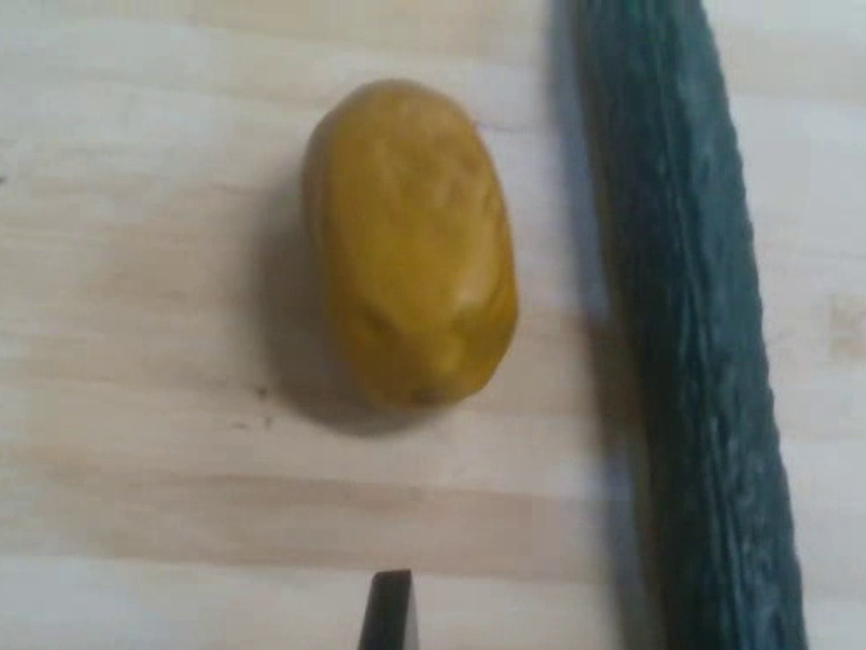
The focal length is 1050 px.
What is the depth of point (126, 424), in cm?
28.1
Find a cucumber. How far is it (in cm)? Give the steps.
Location: (666, 164)
Edges: (641, 381), (766, 363)
Span in the image = sqrt((766 - 641)^2 + (381 - 363)^2) = 126 px
True span: about 3.3 cm
Depth = focal length * true span / span in the image = 1050 * 3.3 / 126 = 27.5 cm
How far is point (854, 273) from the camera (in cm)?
33.6
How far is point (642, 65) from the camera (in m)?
0.305
